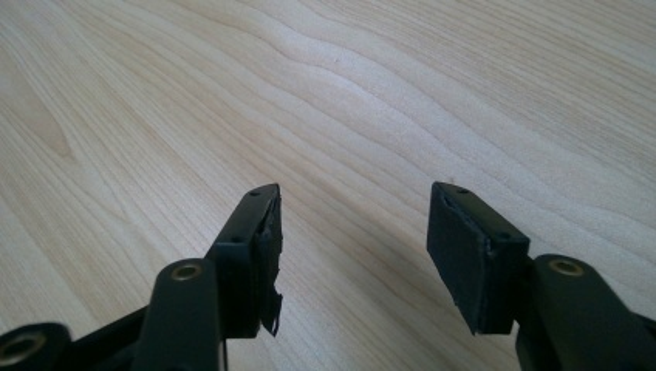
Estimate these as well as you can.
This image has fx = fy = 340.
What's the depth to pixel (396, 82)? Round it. 15 centimeters
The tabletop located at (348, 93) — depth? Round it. 15 centimeters
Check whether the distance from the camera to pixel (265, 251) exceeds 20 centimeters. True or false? false
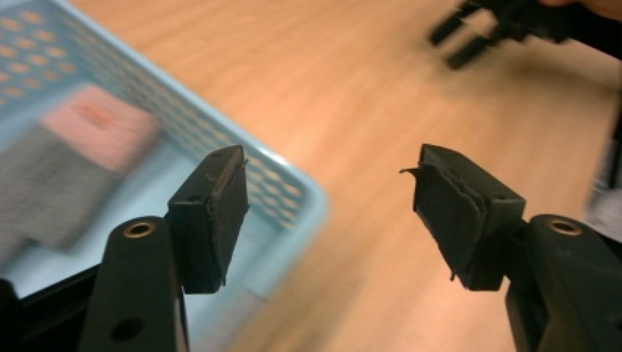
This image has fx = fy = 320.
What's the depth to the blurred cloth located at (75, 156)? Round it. 24 centimeters
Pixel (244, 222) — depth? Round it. 25 centimeters
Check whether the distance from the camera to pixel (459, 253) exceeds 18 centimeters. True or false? false
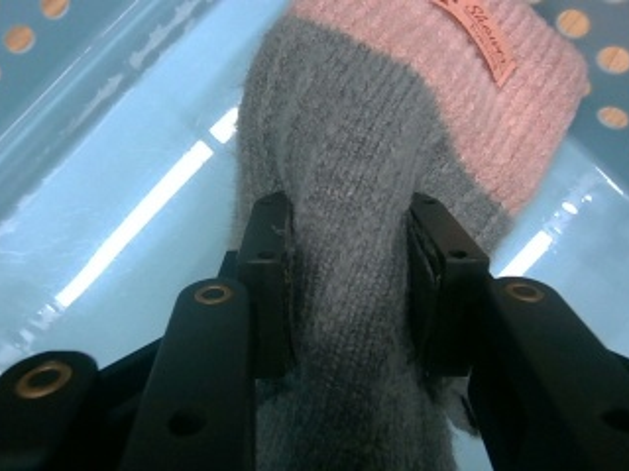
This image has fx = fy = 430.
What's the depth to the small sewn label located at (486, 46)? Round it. 11 centimeters
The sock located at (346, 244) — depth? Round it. 9 centimeters
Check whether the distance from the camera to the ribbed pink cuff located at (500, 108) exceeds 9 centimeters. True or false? true
